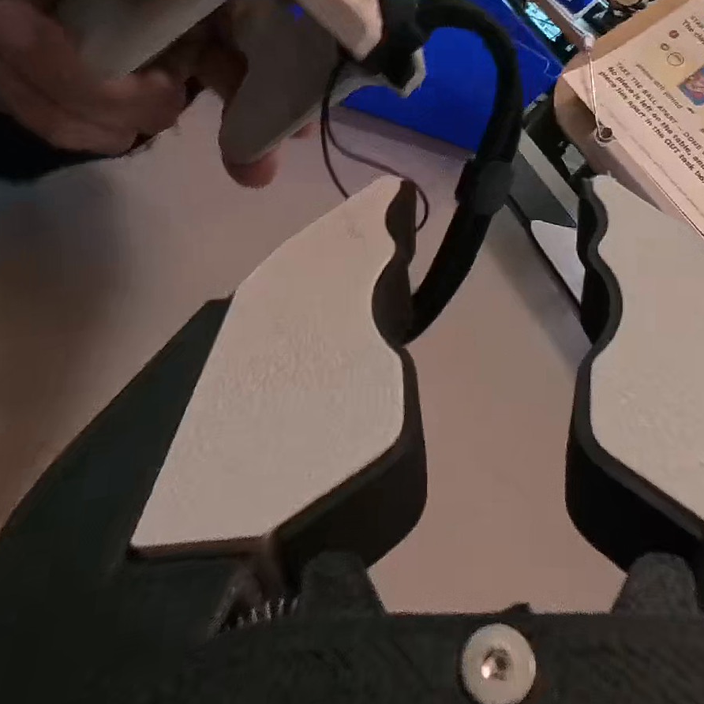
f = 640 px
The picture puts the point at (46, 180) at a depth of 24.6 centimeters.
The picture puts the point at (630, 473) at a depth of 6.8 centimeters.
In this image, the depth of the point at (134, 243) is roughly 25.1 centimeters.
